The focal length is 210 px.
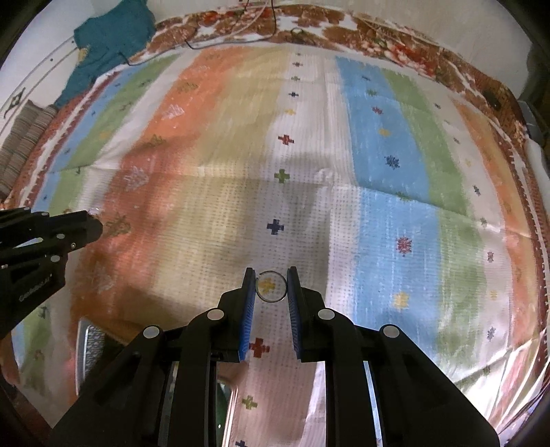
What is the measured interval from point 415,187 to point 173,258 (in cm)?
29.5

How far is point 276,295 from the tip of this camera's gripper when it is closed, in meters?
0.058

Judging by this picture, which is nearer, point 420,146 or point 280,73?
point 420,146

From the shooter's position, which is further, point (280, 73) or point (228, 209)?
point (280, 73)

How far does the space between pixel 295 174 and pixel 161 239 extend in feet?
0.526

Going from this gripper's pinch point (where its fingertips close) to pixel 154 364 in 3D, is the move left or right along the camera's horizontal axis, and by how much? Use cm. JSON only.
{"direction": "left", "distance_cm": 4.0}

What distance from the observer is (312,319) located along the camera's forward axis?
0.256 feet

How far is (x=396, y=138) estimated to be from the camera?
258mm

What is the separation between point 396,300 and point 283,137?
0.743ft

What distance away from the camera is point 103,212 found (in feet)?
0.684

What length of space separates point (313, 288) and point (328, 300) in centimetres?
1.8

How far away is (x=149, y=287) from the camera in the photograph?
18.2 cm

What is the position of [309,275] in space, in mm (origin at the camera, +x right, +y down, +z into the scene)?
(32, 45, 186)

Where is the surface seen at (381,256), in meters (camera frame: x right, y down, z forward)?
(0.108, 0.032, 0.192)

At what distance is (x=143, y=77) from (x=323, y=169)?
1.601 feet

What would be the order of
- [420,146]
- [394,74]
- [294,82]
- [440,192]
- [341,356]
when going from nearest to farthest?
[341,356] → [440,192] → [420,146] → [294,82] → [394,74]

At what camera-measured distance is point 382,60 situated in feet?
1.249

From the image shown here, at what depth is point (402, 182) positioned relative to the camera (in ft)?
0.743

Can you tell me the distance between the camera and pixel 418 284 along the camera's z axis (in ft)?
0.596

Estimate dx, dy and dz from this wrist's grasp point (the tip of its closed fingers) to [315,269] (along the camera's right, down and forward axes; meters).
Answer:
(0.037, 0.004, 0.058)

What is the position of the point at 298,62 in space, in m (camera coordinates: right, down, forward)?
(0.049, -0.331, 0.336)

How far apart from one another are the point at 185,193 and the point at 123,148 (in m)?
0.159

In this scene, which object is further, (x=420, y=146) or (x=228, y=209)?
(x=420, y=146)

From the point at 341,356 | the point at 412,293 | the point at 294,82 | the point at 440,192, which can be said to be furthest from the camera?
the point at 294,82

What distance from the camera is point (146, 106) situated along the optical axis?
290mm

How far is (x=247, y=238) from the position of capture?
0.662ft

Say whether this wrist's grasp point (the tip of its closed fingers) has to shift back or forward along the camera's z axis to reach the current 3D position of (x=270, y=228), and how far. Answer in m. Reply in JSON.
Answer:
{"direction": "forward", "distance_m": 0.076}
